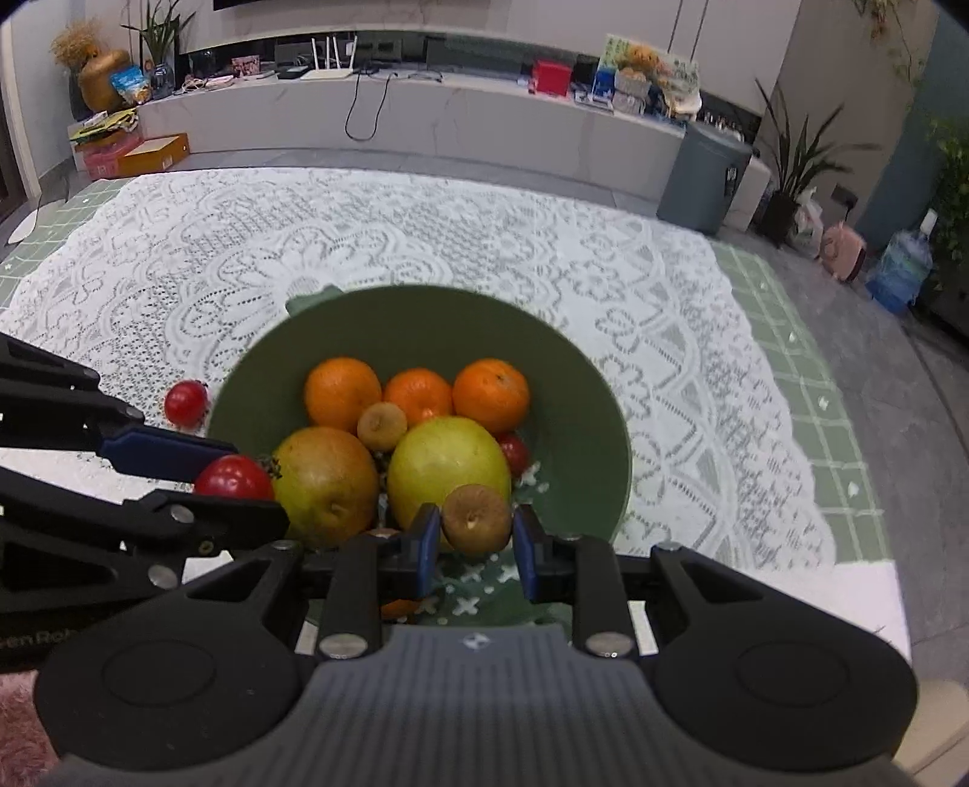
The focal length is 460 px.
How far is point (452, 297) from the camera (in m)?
0.26
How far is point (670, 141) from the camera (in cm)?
138.0
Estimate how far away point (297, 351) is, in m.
0.24
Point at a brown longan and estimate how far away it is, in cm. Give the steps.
Pixel: (476, 518)
Edges: (474, 483), (480, 556)
Size in the image = sqrt((480 - 474)^2 + (556 - 483)^2) = 73 px
Real size ≈ 2.5 cm
Distance from the camera = focal length * real size / size in the image = 460 * 2.5 / 73 = 15.8 cm
